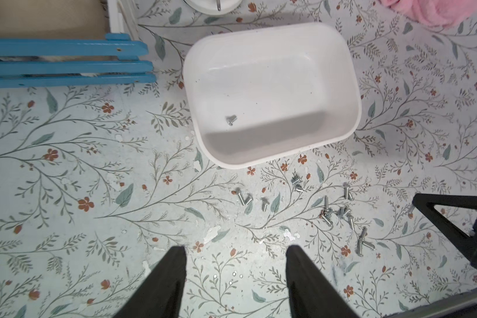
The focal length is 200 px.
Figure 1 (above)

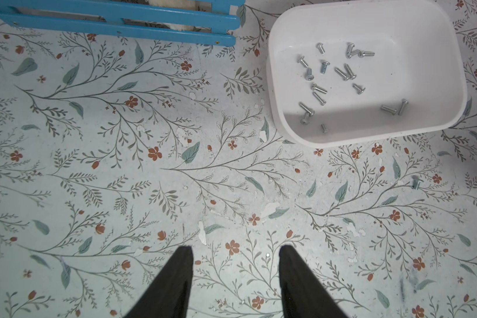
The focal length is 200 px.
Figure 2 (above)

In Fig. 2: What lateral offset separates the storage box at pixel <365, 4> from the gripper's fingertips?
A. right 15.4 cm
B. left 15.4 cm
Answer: A
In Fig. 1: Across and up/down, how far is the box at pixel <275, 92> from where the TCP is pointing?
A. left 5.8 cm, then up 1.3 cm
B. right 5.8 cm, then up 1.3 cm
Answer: B
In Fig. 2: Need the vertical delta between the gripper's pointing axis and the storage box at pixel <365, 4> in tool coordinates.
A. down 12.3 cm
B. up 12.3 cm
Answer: B
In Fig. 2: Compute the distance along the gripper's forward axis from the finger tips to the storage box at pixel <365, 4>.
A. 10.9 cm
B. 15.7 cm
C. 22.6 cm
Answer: C
